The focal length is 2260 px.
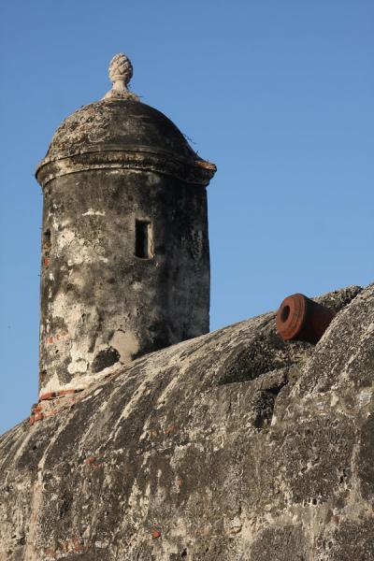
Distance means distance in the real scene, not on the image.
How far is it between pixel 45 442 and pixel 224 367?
380 cm

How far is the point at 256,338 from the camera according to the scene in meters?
11.8

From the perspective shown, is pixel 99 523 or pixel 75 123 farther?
pixel 75 123

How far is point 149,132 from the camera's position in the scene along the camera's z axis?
17.8m

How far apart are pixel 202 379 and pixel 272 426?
209cm

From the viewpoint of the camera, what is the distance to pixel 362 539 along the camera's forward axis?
8250 millimetres

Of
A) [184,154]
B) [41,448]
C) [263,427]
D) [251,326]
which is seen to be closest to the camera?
[263,427]

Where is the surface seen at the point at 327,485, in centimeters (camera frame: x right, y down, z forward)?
(55, 80, 877)

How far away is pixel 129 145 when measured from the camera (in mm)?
17594

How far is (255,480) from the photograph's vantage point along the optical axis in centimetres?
996

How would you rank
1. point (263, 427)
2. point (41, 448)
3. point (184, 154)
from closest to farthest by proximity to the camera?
point (263, 427), point (41, 448), point (184, 154)

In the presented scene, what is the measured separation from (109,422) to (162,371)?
44 cm

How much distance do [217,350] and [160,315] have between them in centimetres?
491

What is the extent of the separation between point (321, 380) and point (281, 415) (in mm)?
478

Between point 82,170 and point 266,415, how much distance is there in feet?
25.6

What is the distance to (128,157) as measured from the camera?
1755 cm

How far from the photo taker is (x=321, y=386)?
9234 mm

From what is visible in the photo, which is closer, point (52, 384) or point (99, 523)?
point (99, 523)

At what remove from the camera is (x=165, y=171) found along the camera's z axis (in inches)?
700

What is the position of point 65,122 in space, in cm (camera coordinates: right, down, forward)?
(-99, -129, 1848)

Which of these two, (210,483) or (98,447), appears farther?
(98,447)

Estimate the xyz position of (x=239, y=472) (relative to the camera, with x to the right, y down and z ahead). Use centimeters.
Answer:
(24, 87, 1027)

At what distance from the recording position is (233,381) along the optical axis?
11430 mm
